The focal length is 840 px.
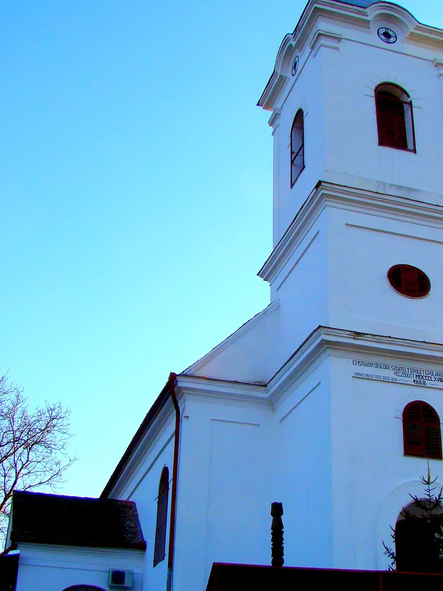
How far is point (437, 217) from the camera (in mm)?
18728

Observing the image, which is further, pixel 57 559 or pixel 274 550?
pixel 57 559

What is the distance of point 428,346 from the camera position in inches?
644

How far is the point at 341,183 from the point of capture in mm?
18498

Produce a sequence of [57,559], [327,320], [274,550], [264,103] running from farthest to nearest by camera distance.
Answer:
[264,103], [57,559], [327,320], [274,550]

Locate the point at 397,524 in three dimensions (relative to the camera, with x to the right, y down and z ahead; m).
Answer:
(3.15, 4.10, 14.78)

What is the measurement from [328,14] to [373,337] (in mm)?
9362

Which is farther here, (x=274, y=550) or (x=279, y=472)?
(x=279, y=472)

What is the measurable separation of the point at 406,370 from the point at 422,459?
1.82m

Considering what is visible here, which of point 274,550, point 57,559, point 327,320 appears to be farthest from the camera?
point 57,559

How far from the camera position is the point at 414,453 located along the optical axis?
15.5 meters

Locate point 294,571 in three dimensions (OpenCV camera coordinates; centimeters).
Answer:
(87, 330, 988)

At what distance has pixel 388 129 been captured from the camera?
2006cm

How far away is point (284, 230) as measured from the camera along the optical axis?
68.6 feet

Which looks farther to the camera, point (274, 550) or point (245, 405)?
point (245, 405)

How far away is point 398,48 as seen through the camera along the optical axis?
21365mm

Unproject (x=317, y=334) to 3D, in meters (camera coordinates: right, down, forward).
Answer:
(1.83, 0.74, 15.95)

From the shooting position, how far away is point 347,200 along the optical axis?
1820 cm

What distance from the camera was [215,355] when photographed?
18.9 metres

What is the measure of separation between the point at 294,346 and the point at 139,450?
655 centimetres

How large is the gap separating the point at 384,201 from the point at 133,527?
411 inches

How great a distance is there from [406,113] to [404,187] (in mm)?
2547

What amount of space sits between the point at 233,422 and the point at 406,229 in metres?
5.71
